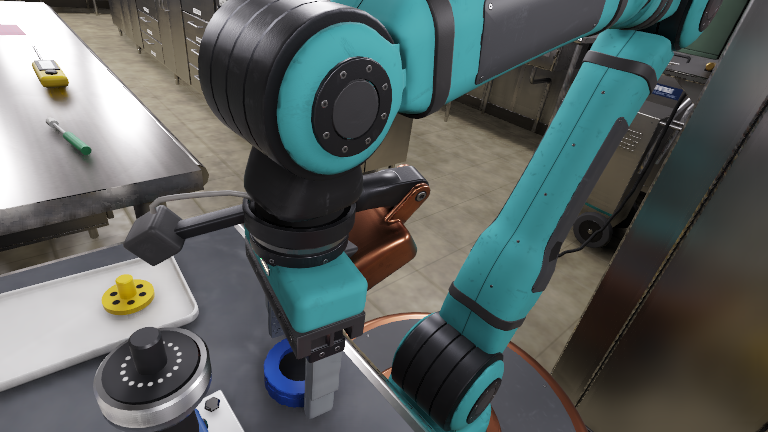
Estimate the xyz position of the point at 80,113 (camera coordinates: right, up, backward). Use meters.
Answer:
(-0.475, 0.160, -0.638)

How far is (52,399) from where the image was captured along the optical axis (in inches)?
12.10

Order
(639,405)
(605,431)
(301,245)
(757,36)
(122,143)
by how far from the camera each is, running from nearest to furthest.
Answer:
(301,245)
(122,143)
(757,36)
(639,405)
(605,431)

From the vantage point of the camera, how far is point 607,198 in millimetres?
2073

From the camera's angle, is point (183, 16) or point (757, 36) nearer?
point (757, 36)

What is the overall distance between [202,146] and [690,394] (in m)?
2.665

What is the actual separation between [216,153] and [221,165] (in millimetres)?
175

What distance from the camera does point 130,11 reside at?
3.820 meters

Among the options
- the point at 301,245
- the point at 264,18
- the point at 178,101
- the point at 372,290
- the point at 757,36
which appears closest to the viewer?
the point at 264,18

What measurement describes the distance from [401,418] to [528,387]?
0.638m

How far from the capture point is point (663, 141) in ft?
6.671

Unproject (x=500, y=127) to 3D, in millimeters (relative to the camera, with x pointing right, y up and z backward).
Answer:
(1064, 808, -3728)

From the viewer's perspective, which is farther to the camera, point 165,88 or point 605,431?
point 165,88

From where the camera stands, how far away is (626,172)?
197.3cm

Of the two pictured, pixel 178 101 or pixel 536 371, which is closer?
pixel 536 371

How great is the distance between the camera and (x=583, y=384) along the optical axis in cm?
114.3

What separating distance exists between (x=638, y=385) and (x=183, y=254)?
109.9 cm

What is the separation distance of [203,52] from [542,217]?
46.1cm

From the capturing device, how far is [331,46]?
0.566 ft

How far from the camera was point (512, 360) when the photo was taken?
91.7 centimetres

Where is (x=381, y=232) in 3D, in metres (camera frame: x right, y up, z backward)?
(-0.002, -0.012, -0.289)

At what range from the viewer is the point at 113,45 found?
4.436 metres

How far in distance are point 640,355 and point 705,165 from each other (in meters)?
0.483
